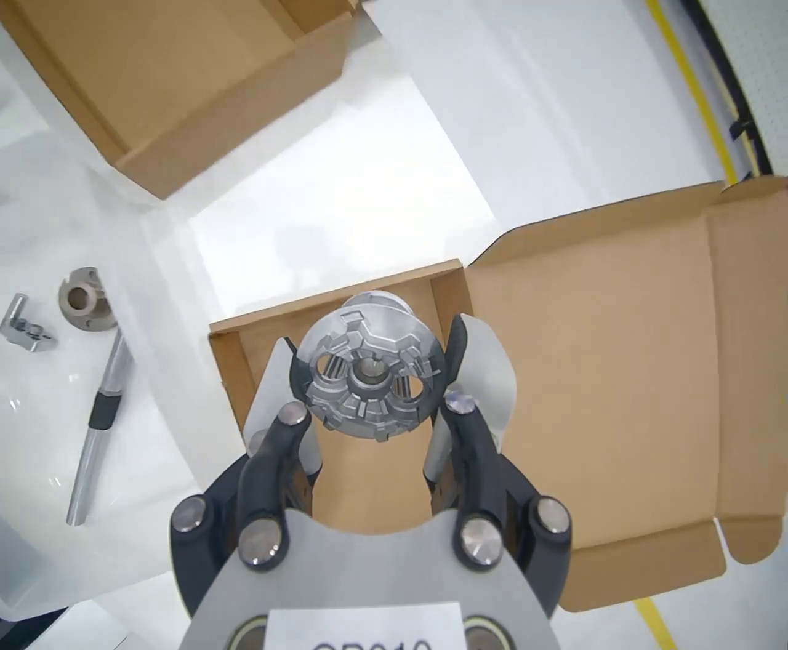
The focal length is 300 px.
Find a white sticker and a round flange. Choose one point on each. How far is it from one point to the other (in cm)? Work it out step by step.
White sticker: pixel (411, 626), depth: about 4.7 cm
Round flange: pixel (83, 303), depth: about 24.6 cm
Gap across the image: about 27.4 cm
Depth gap = 24.6 - 4.7 = 19.9 cm
Total distance = sqrt(gap across the image^2 + depth gap^2) = sqrt(27.4^2 + 19.9^2) = 33.9 cm
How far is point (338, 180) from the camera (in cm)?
29.4
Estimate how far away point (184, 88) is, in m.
0.259
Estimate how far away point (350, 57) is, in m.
0.289
